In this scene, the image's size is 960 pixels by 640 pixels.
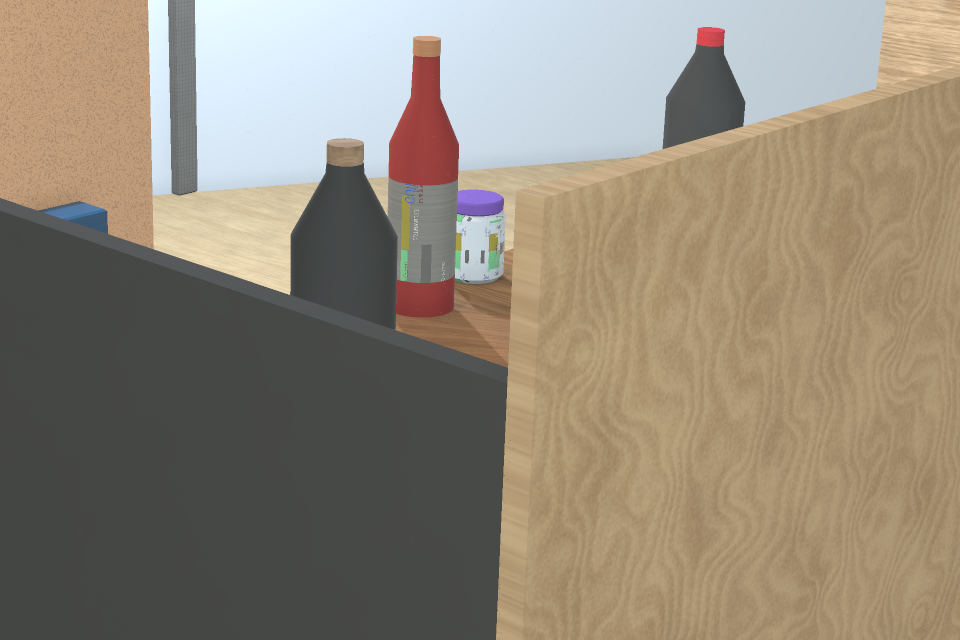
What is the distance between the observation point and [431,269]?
6.583 ft

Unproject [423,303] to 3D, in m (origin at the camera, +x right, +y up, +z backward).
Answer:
(-0.062, 0.018, -2.018)

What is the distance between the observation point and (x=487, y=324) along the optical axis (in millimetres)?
2010

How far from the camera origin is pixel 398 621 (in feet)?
3.84

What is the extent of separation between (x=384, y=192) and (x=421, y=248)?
284.1 cm

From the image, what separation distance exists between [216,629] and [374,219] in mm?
369

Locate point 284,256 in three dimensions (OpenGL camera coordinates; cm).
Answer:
(-45.2, 14.7, -426.8)

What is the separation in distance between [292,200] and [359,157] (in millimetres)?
3259

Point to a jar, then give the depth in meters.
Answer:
(479, 236), 2.125 meters

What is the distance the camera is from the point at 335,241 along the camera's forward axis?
1475mm

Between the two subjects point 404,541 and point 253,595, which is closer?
point 404,541

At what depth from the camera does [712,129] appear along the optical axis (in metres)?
2.02

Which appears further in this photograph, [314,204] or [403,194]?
[403,194]

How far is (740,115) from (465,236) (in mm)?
343

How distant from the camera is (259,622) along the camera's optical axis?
4.146 ft

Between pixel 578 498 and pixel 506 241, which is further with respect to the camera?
pixel 506 241

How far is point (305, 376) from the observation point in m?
1.17

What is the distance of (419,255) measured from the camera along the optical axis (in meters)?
2.00
